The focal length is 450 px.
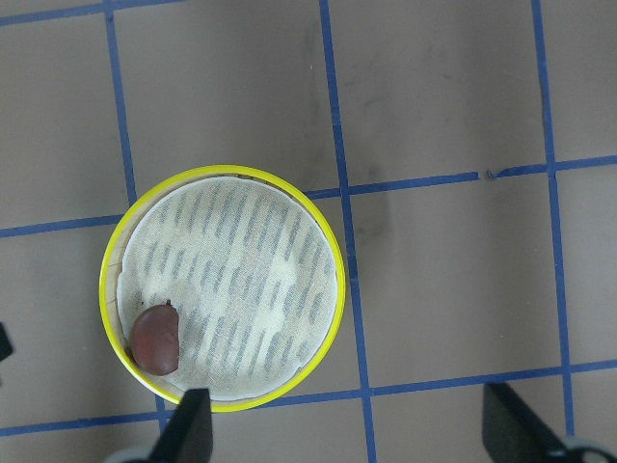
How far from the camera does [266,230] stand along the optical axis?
0.430 metres

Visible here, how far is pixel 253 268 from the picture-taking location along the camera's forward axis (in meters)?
0.431

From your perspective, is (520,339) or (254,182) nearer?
(254,182)

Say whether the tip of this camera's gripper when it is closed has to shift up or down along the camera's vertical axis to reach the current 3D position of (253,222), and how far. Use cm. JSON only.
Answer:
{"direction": "up", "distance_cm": 6.6}

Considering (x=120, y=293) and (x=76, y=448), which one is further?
(x=76, y=448)

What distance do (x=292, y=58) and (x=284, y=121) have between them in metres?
0.071

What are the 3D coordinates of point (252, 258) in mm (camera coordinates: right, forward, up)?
(-60, 431, -29)

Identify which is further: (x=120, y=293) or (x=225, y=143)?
(x=225, y=143)

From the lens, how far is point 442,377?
52.9 centimetres

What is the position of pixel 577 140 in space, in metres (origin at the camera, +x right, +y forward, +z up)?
(0.303, 0.511, 0.101)

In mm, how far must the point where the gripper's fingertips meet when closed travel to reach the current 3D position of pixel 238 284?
285

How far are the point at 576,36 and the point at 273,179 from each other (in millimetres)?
394

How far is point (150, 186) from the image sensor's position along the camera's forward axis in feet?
1.693

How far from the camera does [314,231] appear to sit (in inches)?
16.80

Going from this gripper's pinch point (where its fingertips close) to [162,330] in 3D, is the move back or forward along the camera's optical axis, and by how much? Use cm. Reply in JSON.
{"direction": "forward", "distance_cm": 24.0}

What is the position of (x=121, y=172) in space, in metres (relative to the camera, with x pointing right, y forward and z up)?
(-0.223, 0.516, 0.065)

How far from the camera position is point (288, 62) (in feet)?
1.664

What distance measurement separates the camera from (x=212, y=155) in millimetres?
514

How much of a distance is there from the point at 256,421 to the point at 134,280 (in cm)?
23.3

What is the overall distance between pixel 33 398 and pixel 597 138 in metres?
0.733

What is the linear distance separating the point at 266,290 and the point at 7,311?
1.097 feet

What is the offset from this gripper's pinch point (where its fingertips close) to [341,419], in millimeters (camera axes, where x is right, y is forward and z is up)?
(22, 373, -168)

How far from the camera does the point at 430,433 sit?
0.533 m

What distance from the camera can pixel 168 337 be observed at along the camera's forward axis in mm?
400

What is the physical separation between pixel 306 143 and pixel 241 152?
7.5 centimetres
